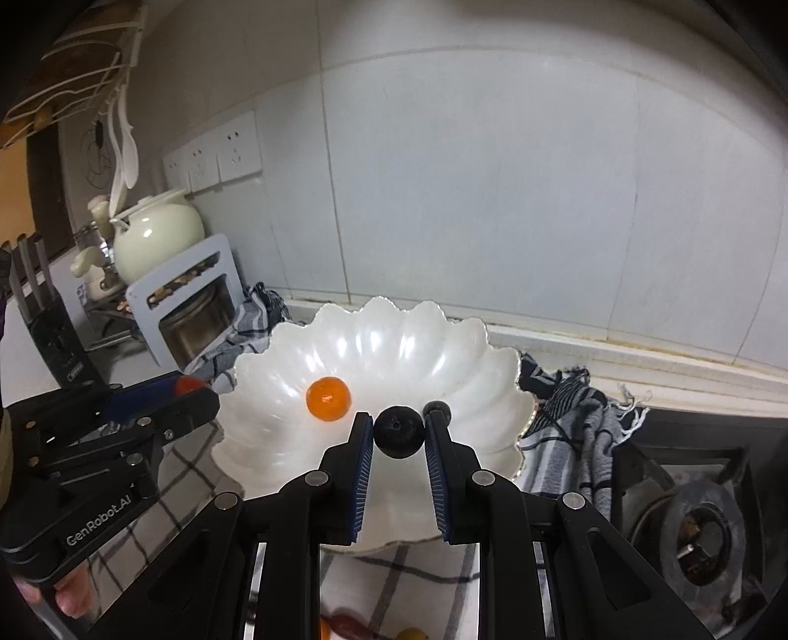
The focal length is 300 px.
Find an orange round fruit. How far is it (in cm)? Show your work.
Pixel: (329, 394)
Endpoints: (318, 379), (338, 419)
Apparent span = √((338 - 318)² + (419 - 379)²) = 45 px
Real span ≈ 4.4 cm
Depth = focal length · real span / apparent span = 300 · 4.4 / 45 = 29.3 cm
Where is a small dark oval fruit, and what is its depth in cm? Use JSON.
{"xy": [398, 432], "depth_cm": 11.1}
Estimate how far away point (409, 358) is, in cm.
34.9
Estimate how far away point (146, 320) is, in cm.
27.3
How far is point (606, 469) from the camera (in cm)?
17.8
